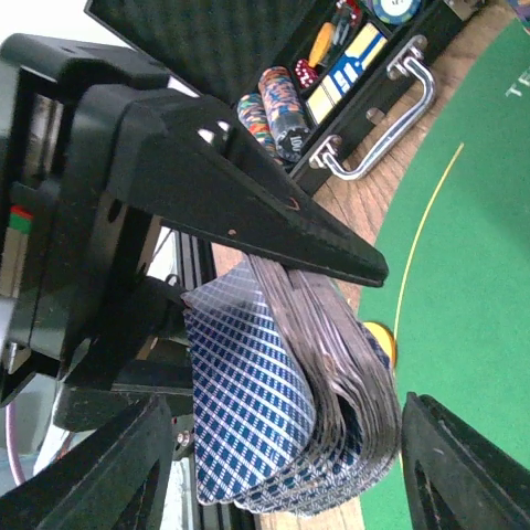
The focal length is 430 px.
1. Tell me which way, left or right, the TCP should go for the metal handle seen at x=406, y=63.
To reach the metal handle seen at x=406, y=63, the hand has to go right.
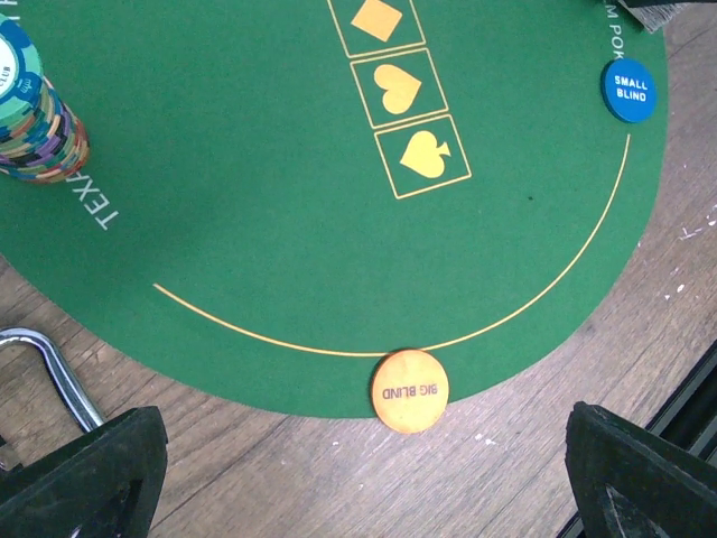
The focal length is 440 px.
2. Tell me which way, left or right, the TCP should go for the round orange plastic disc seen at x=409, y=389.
To reach the round orange plastic disc seen at x=409, y=389, the hand has to go right.
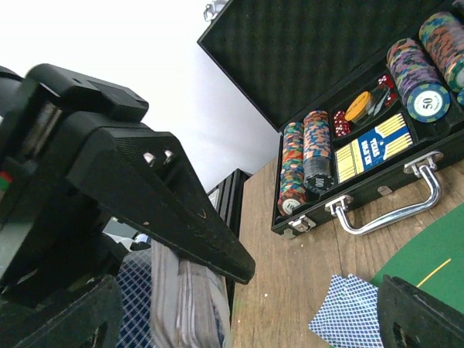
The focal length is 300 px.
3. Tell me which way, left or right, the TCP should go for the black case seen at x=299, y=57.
To reach the black case seen at x=299, y=57, the hand has to go right.
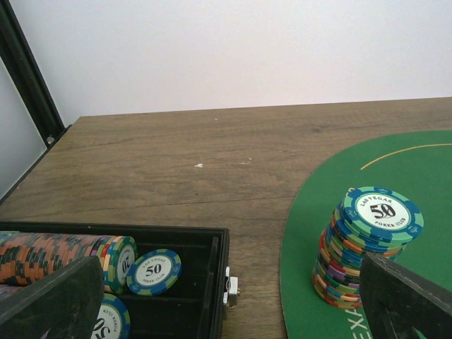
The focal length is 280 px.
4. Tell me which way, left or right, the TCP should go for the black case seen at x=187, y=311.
To reach the black case seen at x=187, y=311, the hand has to go left.
